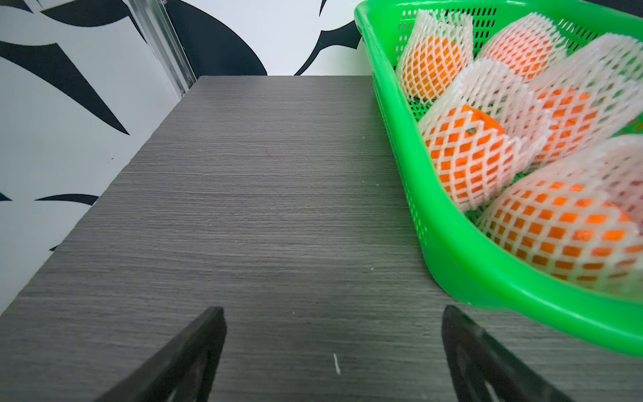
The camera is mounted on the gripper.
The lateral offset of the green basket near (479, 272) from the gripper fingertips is 5.9 centimetres right.
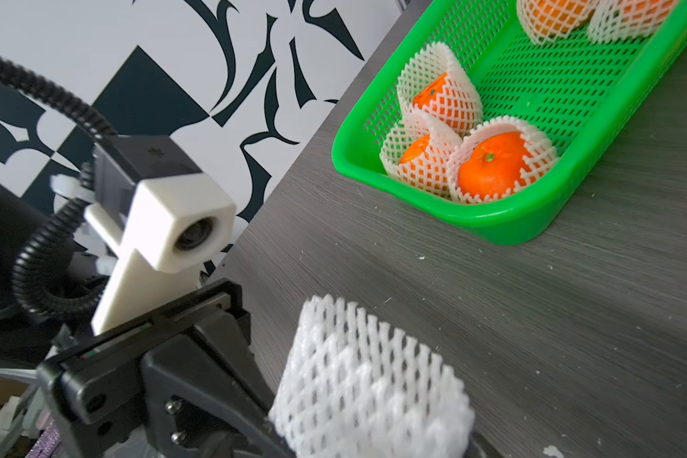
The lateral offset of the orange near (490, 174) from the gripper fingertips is 10.7 centimetres right.
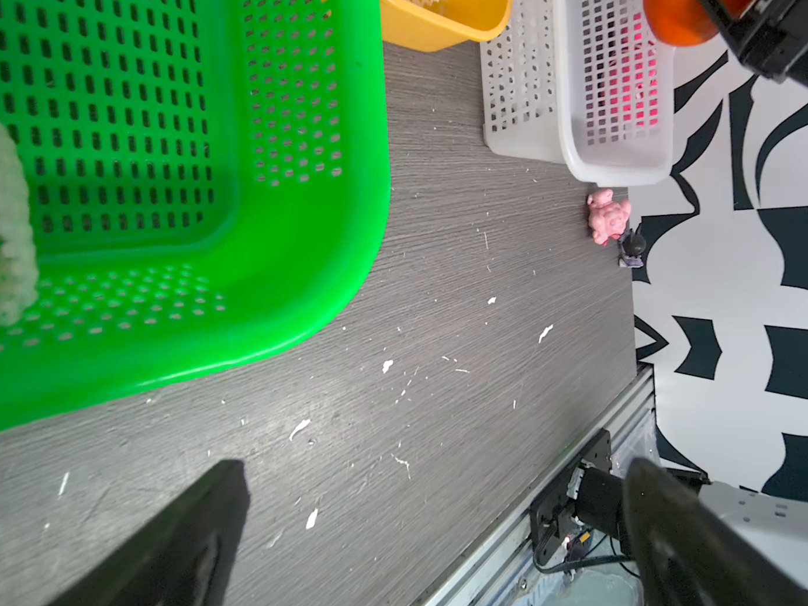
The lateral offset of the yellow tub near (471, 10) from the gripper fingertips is 3.6 centimetres right.
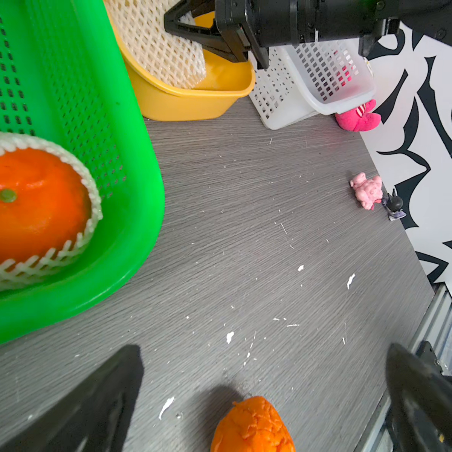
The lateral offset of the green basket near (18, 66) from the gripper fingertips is 20.1 centimetres left.
